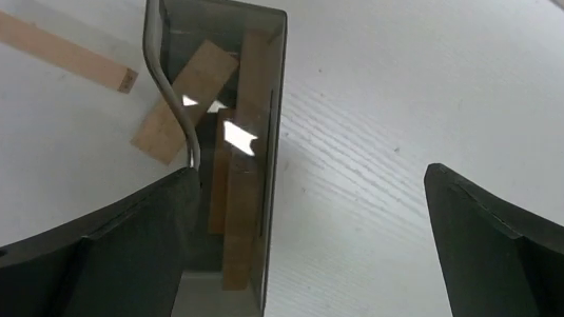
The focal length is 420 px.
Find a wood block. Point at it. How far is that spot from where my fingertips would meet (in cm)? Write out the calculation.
Where the fingertips would meet: at (312, 174), depth: about 14.9 cm
Wood block: at (6, 28), depth: about 23.8 cm
Forward = object depth - fingertip depth = 23.8 - 14.9 = 8.9 cm
Right of the fingertips: about -18.0 cm
Down from the fingertips: about -7.2 cm
Straight-line distance = sqrt(forward^2 + right^2 + down^2) = sqrt(8.9^2 + (-18.0)^2 + (-7.2)^2) = 21.3 cm
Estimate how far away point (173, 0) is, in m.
0.206
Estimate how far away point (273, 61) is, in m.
0.225
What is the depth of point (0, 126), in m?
0.237
